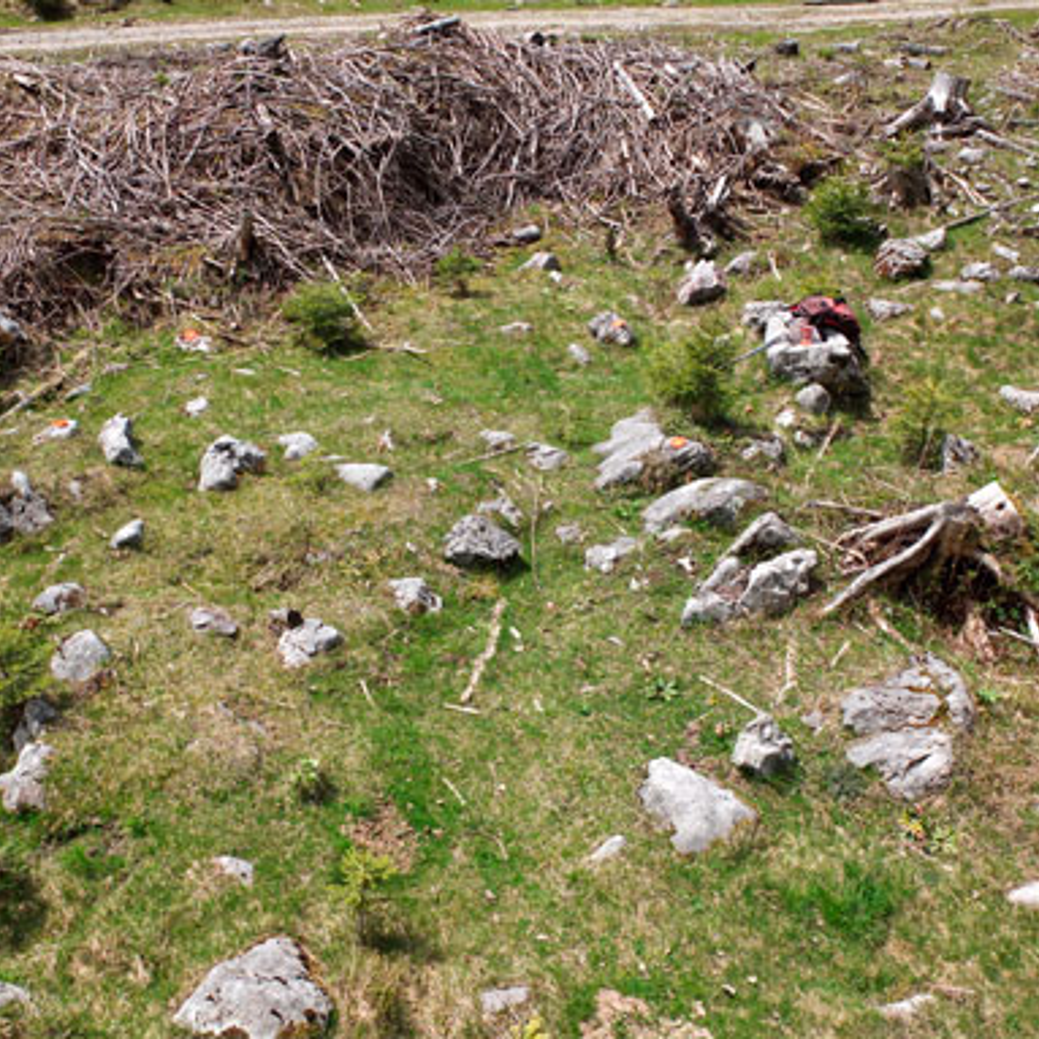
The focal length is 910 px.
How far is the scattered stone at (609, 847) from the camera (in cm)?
763.7
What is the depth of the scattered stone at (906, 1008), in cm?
639.1
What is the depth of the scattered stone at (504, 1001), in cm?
652.5
